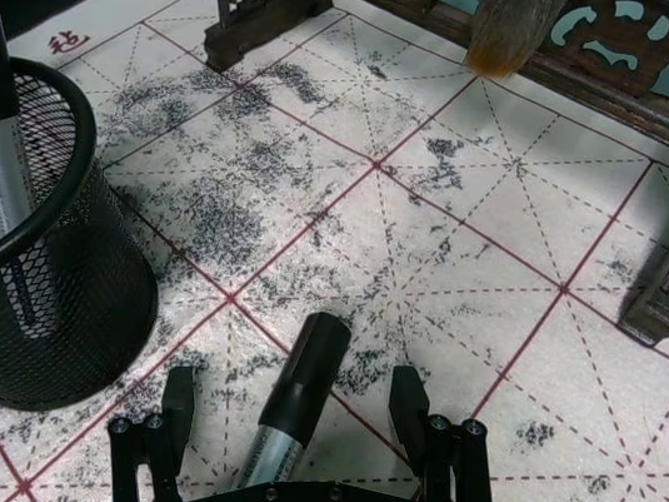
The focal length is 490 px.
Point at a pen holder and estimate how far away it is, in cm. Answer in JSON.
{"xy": [74, 263], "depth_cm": 14.1}
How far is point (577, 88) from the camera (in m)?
0.19
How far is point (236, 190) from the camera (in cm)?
23.9
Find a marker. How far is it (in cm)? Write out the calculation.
Pixel: (293, 408)
Edges: (270, 396), (319, 416)
Size in pixels = √((319 − 270)² + (416 − 396)²) = 53 px
Physical size ≈ 1.8 cm
Distance = focal length × physical size / size in pixels = 490 × 1.8 / 53 = 16.6 cm
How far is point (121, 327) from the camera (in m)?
0.18
